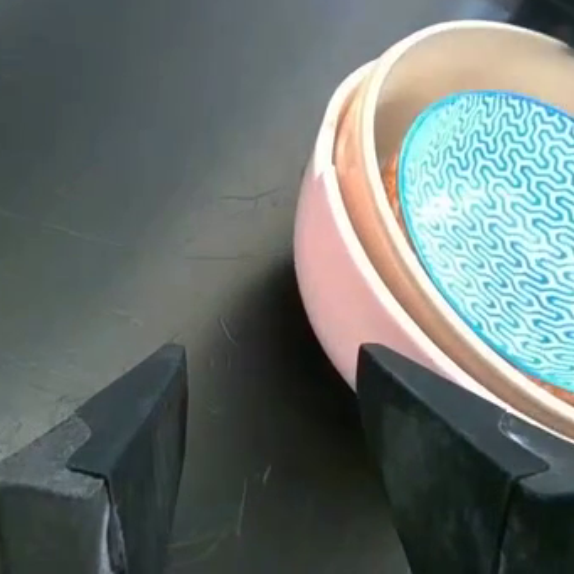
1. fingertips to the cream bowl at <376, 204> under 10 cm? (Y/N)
Y
